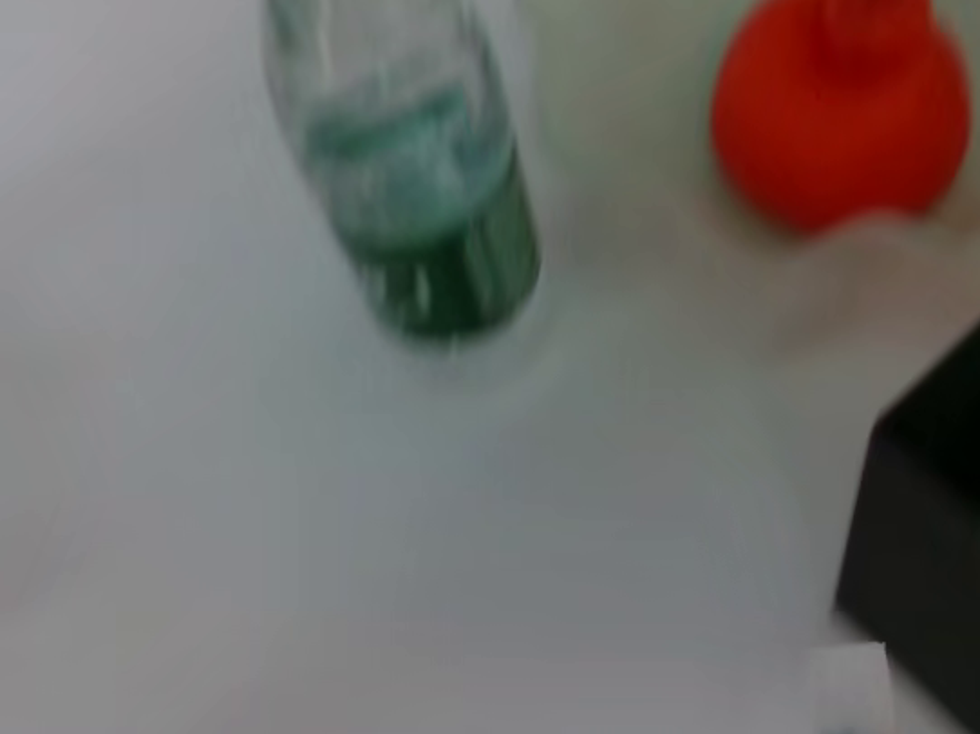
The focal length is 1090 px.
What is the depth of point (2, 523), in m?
0.355
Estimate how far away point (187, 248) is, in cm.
40.1
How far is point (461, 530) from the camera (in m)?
0.336
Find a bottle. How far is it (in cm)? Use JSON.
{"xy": [380, 62], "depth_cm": 25.7}
